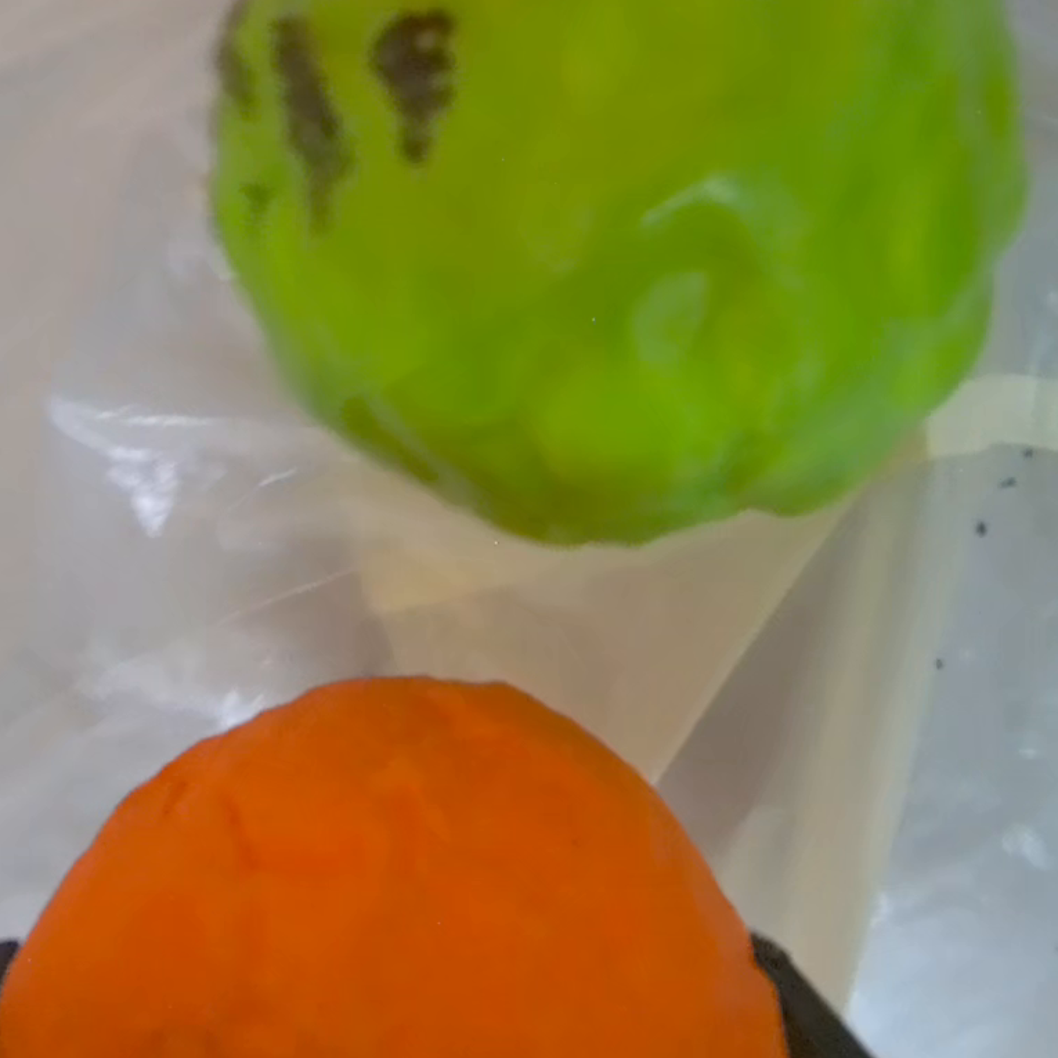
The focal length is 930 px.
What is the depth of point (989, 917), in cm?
12.7
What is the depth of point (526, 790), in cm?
7.5
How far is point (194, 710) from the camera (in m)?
0.163
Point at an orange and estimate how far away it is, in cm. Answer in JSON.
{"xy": [386, 1015], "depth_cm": 6.4}
